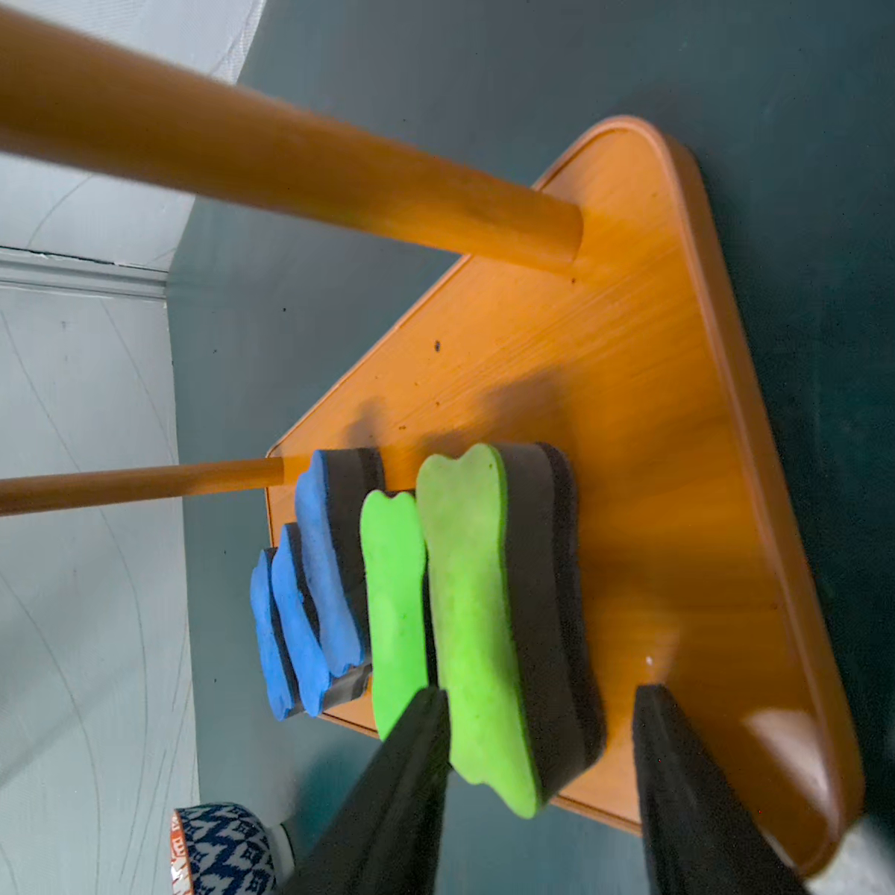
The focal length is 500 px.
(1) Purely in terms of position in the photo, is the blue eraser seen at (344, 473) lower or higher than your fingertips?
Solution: Higher.
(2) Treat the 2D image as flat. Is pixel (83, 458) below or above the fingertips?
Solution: Above.
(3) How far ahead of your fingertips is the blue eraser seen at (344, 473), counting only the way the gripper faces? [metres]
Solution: 0.099 m.
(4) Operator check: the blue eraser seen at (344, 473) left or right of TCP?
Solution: Left.
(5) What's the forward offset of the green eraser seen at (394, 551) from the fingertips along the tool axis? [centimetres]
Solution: 5.0 cm.
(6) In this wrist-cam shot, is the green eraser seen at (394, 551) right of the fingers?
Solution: No.
